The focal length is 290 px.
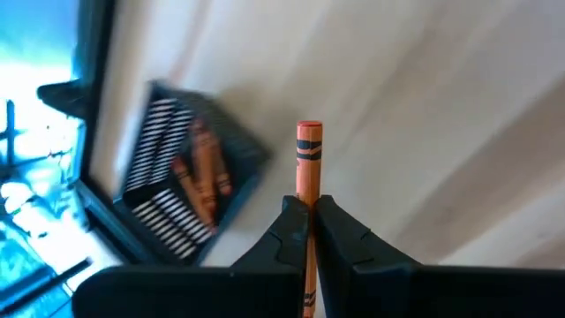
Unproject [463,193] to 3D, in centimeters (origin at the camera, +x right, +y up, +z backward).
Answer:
(11.9, -2.2, -18.9)

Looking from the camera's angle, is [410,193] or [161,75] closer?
[410,193]

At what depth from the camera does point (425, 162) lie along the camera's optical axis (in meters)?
0.194

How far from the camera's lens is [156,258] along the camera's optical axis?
1.181ft

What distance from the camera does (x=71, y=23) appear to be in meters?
0.314

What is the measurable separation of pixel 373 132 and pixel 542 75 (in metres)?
0.094

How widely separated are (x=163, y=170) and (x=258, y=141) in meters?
0.124

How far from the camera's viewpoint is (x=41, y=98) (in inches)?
12.75

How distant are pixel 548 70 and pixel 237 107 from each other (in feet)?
0.677

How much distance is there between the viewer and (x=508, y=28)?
152 millimetres

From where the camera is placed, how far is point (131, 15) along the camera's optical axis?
27.1cm

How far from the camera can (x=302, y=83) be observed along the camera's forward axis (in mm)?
215

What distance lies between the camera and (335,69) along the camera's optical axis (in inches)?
7.91

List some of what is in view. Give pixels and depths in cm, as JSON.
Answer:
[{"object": "orange crayon", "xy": [308, 159], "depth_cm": 9.2}, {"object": "black basket", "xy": [191, 180], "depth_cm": 30.0}]

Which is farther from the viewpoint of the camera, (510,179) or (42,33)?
(42,33)

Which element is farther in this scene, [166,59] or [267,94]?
[166,59]

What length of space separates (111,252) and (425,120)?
44.0cm

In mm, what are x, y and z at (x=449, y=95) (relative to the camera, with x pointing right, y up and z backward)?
(101, 40, -174)
